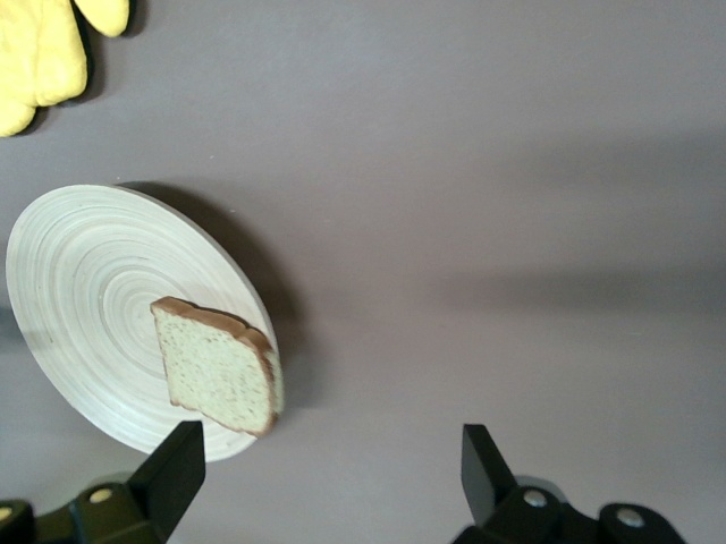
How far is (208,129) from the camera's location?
0.357 metres

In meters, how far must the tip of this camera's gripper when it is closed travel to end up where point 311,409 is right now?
0.291

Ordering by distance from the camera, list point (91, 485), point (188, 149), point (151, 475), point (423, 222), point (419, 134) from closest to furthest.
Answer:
point (151, 475) < point (419, 134) < point (423, 222) < point (188, 149) < point (91, 485)

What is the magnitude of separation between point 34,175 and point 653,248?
544 millimetres

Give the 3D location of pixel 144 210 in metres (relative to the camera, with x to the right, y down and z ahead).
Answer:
(-0.183, -0.053, 0.360)

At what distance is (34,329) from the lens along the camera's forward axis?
1.546ft

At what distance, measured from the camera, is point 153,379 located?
47.0 cm

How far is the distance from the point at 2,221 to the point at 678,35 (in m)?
0.610

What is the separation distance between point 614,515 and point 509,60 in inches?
10.56

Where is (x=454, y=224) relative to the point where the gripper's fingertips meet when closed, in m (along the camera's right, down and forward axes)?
(0.077, -0.097, 0.167)

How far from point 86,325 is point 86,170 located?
0.165m

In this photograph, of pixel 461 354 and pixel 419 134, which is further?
pixel 461 354

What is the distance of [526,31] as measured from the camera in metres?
0.272

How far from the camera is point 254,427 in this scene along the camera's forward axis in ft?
1.275

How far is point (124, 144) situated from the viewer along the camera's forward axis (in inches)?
15.12

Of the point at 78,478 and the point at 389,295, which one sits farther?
the point at 78,478

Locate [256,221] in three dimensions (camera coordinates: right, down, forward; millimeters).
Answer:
(-93, -45, 377)

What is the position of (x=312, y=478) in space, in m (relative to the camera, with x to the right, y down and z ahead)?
(-0.058, 0.225, 0.478)

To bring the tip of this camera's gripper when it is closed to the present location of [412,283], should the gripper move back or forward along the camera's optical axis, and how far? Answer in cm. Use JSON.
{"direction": "forward", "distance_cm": 19.5}

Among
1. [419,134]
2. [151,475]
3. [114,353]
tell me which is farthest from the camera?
[114,353]

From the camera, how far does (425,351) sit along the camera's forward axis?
14.93 inches

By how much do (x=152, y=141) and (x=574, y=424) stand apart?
0.433m

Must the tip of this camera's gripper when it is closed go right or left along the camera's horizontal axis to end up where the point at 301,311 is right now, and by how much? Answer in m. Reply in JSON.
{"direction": "left", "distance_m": 0.048}

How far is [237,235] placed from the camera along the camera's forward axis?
0.387m

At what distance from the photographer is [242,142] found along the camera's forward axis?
13.88 inches

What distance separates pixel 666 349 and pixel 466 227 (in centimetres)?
17.4

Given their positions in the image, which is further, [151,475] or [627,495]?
[627,495]
